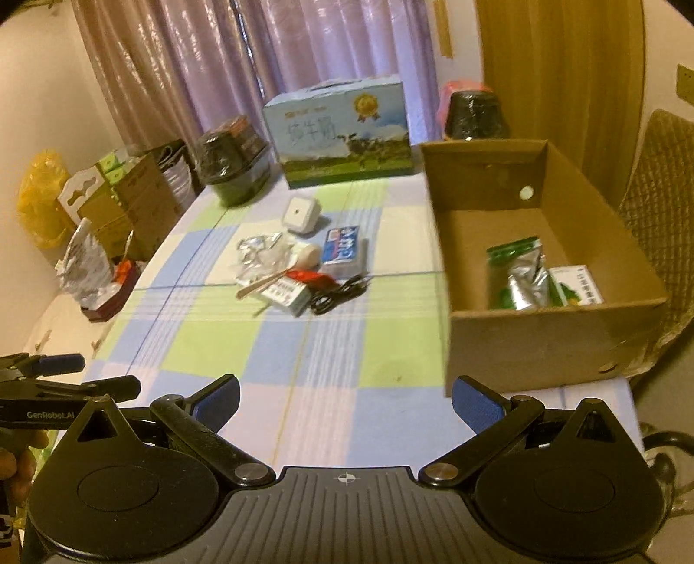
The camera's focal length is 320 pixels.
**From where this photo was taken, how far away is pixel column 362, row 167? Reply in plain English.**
Close to 61.5 cm.

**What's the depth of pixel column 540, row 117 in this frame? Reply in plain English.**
Its depth is about 59.9 cm.

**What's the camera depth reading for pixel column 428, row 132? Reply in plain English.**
About 137.7 cm.

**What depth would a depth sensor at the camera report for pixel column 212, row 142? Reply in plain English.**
56.5 cm from the camera.

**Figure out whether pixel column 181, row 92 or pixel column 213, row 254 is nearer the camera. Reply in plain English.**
Pixel column 213, row 254 is in front.

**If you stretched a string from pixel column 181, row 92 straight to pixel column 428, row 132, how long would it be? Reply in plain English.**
Close to 126.5 cm.

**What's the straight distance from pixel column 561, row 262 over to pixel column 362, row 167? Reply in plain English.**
41.4 cm or so.

